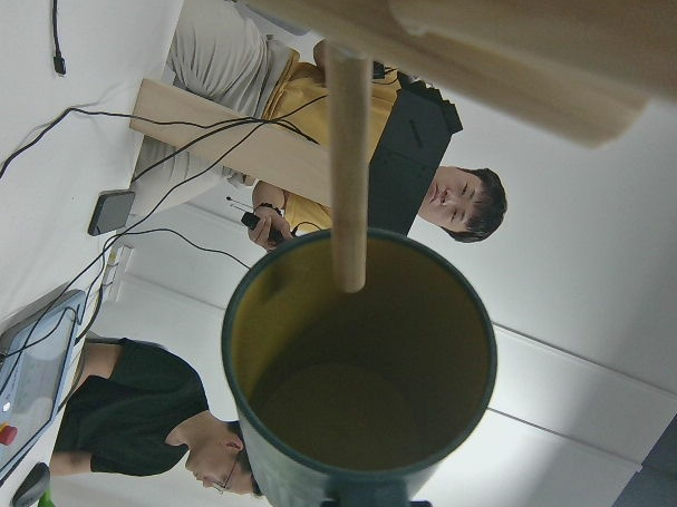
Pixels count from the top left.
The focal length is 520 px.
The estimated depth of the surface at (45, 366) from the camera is 893 mm.
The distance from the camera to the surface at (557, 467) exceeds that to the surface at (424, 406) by 2559 mm.
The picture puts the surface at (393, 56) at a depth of 93 mm.
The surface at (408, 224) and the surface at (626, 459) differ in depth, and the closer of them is the surface at (408, 224).
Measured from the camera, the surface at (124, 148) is 947 mm away.
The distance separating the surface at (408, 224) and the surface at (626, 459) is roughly 2498 mm.
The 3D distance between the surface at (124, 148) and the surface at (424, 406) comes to 911 mm.
